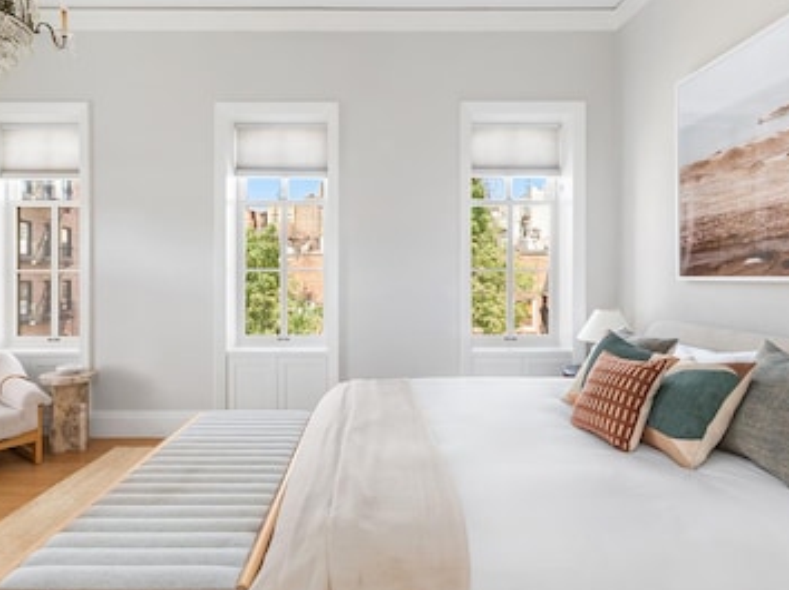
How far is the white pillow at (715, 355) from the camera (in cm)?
229.8
